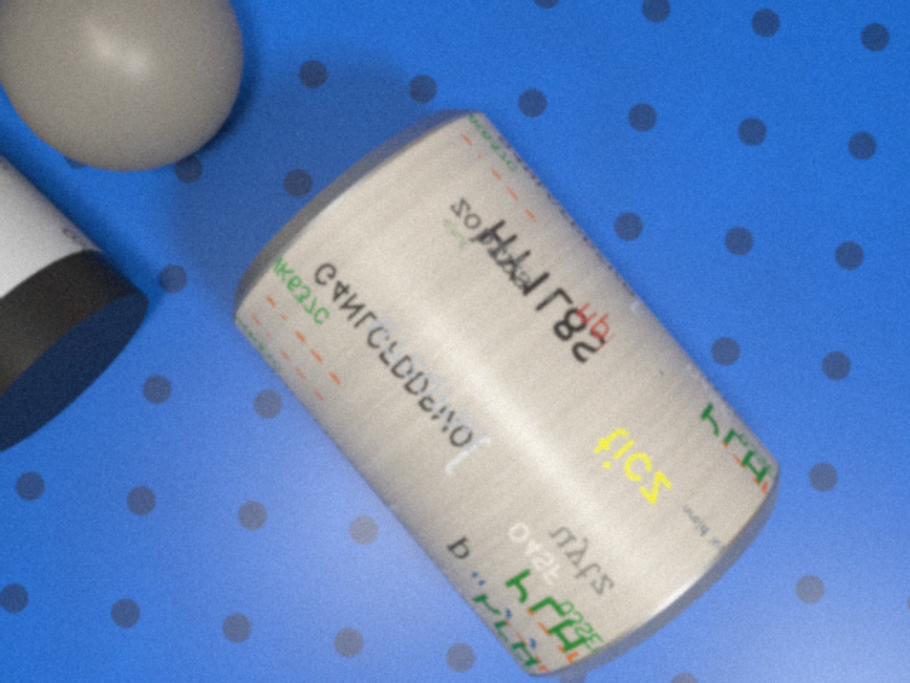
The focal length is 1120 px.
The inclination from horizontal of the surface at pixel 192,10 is 50°.
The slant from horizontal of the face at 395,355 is 20°.
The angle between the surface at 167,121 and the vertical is 27°.
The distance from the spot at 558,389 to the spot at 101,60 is 12.0 cm.
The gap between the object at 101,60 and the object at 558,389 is 3.7 cm.
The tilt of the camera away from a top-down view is 2°.
